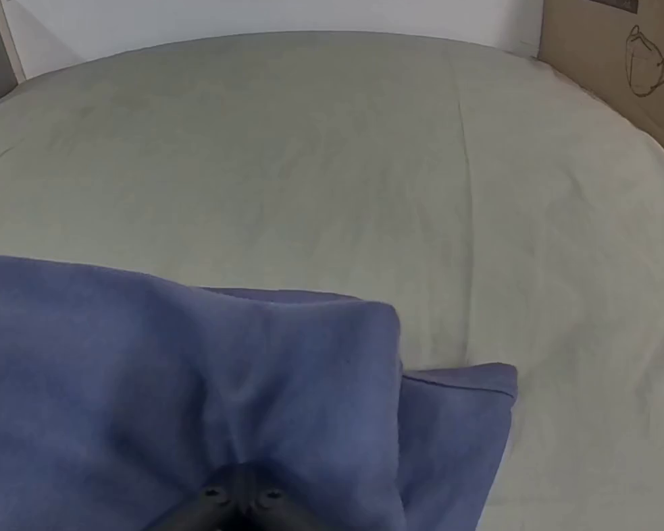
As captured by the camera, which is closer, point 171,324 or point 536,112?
point 171,324

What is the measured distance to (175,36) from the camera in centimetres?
87.3

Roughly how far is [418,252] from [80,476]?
17.7cm

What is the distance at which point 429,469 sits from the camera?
0.356ft

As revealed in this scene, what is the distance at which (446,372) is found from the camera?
0.138 metres

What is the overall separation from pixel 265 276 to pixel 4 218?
221 mm

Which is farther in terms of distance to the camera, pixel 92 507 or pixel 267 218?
pixel 267 218

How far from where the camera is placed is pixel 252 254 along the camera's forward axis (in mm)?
191

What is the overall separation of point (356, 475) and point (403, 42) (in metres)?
0.847

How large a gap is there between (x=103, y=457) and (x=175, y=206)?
6.50 inches

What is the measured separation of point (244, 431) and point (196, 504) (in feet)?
0.101

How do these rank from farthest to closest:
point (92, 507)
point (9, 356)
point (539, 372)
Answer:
point (539, 372)
point (9, 356)
point (92, 507)

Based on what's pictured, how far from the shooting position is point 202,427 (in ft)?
0.345

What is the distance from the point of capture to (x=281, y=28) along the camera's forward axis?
883mm

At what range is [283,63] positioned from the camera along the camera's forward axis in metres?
0.527

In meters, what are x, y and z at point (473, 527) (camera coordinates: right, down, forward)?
(0.049, 0.078, 0.098)

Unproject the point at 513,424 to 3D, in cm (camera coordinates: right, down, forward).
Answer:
(7.1, 5.6, 13.0)

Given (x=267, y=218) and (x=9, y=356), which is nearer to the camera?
(x=9, y=356)

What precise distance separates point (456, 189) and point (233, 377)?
0.199 metres

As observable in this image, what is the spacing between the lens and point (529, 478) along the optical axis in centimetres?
11.6

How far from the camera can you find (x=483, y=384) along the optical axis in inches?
5.07

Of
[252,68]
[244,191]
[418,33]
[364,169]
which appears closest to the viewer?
[244,191]

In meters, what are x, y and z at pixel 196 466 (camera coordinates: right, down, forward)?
(-0.039, 0.060, 0.099)
